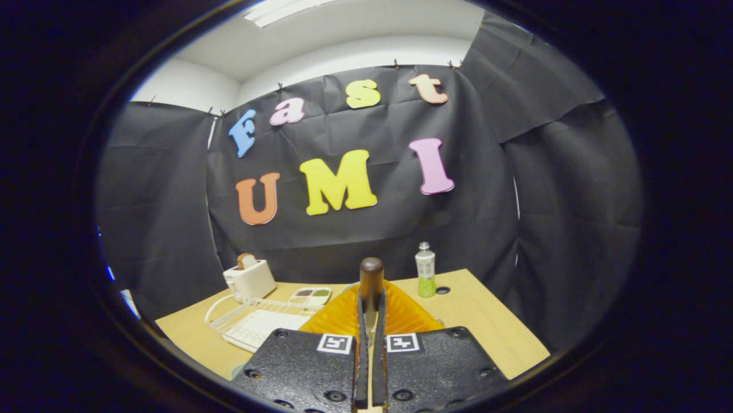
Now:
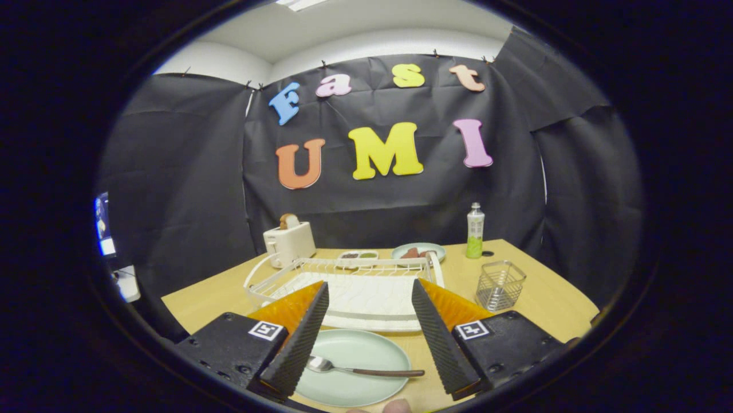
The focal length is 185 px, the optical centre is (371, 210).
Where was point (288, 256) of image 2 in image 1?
[247, 293]
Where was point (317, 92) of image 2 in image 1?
[271, 120]
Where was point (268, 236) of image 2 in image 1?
[227, 276]
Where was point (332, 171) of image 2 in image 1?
[287, 207]
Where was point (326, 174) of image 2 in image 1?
[282, 210]
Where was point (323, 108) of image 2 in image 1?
[277, 137]
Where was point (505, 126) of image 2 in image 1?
[471, 142]
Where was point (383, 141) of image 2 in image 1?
[334, 173]
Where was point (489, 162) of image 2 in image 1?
[449, 186]
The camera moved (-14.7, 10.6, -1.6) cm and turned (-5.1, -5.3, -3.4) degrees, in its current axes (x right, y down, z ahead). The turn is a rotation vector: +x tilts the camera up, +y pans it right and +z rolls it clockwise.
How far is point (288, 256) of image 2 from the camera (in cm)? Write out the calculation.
In image 1: (247, 293)
Lens distortion: too large to triangulate
Depth ≈ 59.1 cm
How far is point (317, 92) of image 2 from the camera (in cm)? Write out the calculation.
In image 1: (271, 120)
Lens distortion: too large to triangulate
Depth ≈ 87.5 cm
